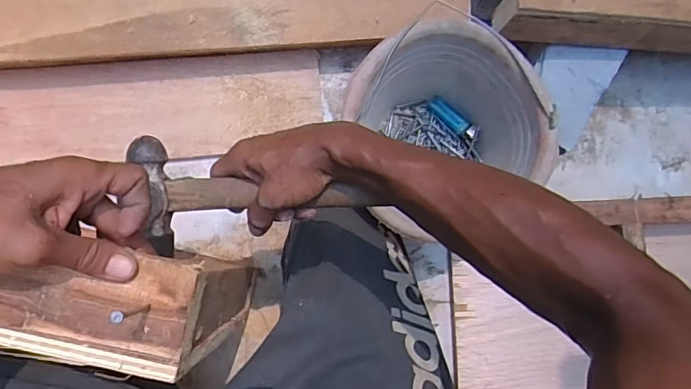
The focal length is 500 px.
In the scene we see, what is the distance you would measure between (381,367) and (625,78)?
0.608m

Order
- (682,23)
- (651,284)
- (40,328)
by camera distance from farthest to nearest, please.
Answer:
(682,23) → (40,328) → (651,284)

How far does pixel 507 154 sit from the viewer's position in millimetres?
651

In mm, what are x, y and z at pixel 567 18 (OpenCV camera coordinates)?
(270, -214, 602)

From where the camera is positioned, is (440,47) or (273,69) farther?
(273,69)

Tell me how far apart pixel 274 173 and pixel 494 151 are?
15.59 inches

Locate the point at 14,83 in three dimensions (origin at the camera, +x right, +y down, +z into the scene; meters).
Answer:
(-0.480, -0.160, 0.722)

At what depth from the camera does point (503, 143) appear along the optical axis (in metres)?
0.664

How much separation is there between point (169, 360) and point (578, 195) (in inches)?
25.67

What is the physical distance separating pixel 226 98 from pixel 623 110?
0.610 metres

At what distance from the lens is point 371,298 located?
52.4 cm

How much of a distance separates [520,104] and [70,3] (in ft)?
1.987

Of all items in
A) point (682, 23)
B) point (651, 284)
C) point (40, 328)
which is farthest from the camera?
point (682, 23)

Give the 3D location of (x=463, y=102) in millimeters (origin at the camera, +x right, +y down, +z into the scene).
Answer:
(171, -134, 720)

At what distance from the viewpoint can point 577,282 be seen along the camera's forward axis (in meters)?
0.278

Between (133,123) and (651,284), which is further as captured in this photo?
(133,123)

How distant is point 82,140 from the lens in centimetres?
72.7

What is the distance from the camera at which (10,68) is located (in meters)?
0.702

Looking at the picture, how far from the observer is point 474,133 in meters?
0.715

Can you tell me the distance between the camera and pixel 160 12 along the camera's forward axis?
2.207ft

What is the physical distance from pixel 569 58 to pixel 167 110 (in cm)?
57.1

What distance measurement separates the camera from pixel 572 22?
61.1 cm

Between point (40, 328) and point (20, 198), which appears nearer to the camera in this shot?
point (20, 198)
